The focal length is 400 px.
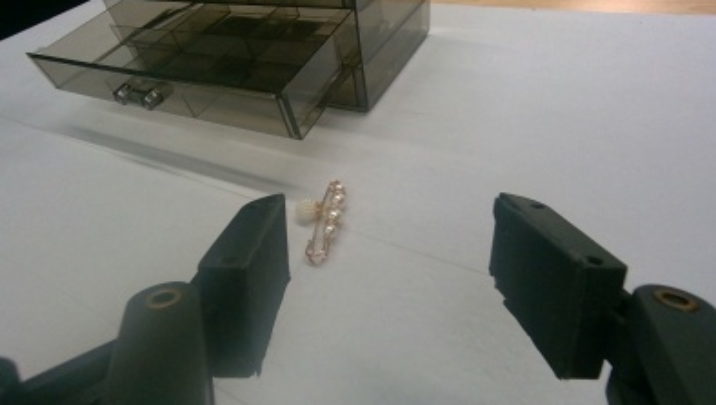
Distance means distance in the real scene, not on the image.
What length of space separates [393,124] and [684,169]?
16.1cm

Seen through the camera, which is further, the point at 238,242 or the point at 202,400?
the point at 238,242

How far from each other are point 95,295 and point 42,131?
204mm

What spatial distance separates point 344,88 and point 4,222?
234 mm

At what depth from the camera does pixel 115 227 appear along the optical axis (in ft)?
0.754

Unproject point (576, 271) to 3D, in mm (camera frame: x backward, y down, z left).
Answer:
(-71, 12, -39)

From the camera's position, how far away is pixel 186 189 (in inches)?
9.68

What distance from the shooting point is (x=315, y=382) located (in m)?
0.154

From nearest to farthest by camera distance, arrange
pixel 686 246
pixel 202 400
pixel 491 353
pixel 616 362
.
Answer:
pixel 202 400 → pixel 616 362 → pixel 491 353 → pixel 686 246

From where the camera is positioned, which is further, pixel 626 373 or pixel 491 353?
pixel 491 353

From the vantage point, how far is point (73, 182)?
26.6 cm

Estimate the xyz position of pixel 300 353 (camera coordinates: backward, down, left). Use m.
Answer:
(-0.163, 0.063, 0.024)

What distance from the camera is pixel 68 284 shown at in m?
0.205

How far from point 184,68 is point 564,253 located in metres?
0.326

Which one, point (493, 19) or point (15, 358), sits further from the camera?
point (493, 19)

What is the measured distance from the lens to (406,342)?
16.0 centimetres

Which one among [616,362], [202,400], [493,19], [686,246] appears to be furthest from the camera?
[493,19]

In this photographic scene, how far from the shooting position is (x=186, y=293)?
6.8 cm

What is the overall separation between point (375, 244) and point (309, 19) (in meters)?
0.149

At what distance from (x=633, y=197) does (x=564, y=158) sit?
39 mm

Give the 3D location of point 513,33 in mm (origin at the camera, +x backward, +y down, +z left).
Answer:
(-332, -143, -131)

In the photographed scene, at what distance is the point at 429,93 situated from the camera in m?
0.285

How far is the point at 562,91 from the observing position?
0.266m
